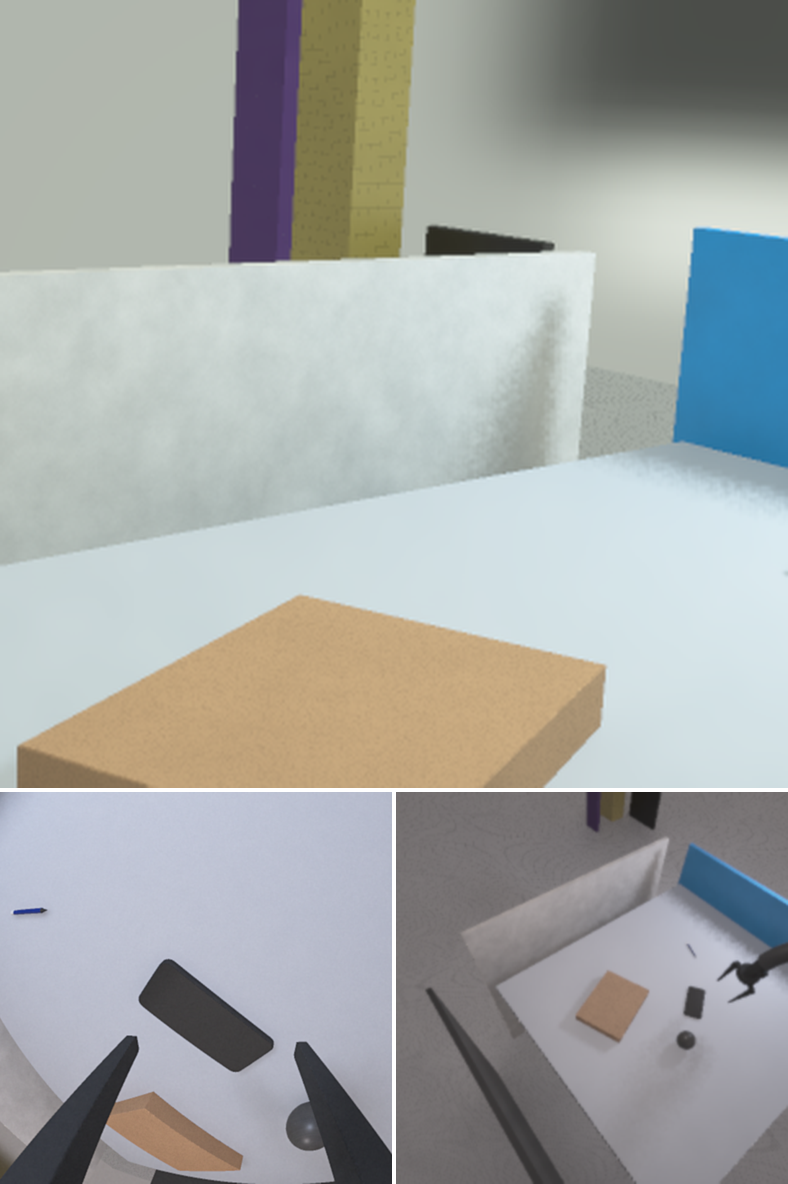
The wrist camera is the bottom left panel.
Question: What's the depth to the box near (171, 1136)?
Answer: about 348 mm

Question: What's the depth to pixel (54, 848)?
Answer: about 201 mm

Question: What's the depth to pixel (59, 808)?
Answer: about 177 mm

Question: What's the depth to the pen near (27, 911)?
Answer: about 247 mm

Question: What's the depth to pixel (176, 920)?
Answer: about 202 mm

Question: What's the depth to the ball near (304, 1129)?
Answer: about 217 mm

